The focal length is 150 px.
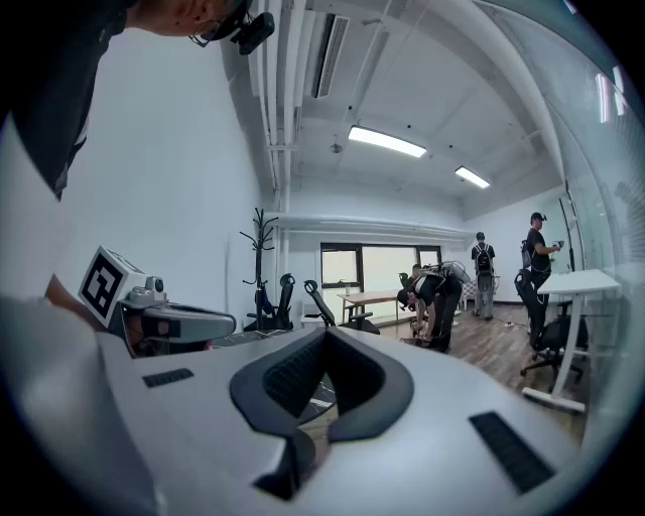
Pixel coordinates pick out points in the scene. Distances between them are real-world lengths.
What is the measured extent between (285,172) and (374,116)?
1691 mm

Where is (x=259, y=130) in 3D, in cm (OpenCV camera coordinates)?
(-108.8, -199.4, 192.5)

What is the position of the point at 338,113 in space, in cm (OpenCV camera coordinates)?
(16.3, -206.3, 174.5)

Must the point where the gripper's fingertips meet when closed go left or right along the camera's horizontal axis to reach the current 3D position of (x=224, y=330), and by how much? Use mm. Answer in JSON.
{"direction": "left", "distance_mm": 110}

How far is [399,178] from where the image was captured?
3272 mm

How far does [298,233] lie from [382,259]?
6.653ft

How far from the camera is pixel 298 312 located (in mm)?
2609

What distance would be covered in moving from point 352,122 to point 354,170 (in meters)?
1.25

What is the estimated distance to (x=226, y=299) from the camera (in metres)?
1.27

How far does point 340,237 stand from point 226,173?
237.9cm

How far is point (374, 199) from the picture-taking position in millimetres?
3204

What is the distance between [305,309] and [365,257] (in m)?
1.74

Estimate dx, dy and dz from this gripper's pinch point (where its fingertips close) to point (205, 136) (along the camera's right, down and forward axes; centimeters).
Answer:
(-86.4, -89.3, 63.4)

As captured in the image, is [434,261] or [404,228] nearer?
[404,228]

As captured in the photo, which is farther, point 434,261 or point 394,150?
point 434,261

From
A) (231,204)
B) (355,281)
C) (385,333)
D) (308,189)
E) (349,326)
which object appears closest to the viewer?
(231,204)

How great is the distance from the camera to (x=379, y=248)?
11.533ft

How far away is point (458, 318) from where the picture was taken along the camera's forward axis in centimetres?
249.5

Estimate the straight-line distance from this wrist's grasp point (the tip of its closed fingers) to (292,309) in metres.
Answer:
2.73

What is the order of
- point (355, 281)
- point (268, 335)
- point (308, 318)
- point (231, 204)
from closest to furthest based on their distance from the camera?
point (268, 335) < point (231, 204) < point (308, 318) < point (355, 281)

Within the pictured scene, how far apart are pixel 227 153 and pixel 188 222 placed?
0.86 metres

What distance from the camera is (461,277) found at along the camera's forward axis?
60.43 inches

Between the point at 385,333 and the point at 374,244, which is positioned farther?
the point at 374,244

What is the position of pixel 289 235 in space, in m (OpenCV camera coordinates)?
(-0.717, -0.359, 2.859)

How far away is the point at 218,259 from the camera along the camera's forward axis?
116.2cm

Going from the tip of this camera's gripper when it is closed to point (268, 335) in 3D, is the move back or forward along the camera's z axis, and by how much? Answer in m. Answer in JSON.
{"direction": "forward", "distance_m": 0.764}

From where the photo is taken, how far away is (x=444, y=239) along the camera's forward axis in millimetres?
3696
